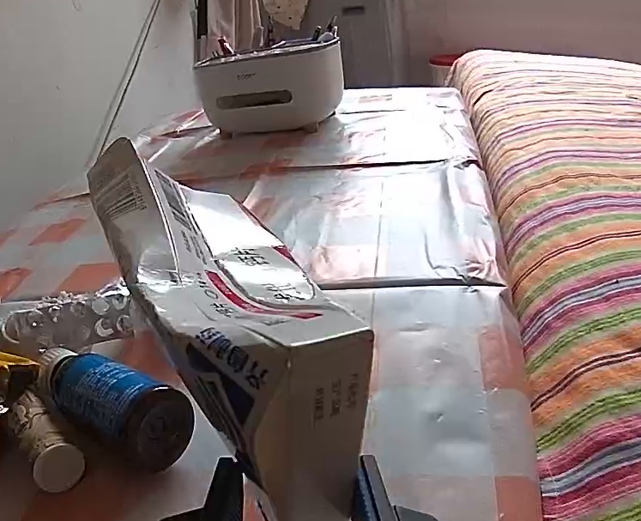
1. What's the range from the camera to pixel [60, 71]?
37.2 inches
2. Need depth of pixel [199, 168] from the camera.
25.6 inches
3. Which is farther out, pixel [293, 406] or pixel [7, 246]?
pixel [7, 246]
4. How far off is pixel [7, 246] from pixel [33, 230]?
1.5 inches
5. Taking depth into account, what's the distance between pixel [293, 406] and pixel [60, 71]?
43.0 inches
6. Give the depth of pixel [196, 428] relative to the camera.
10.2 inches
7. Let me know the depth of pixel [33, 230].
22.5 inches
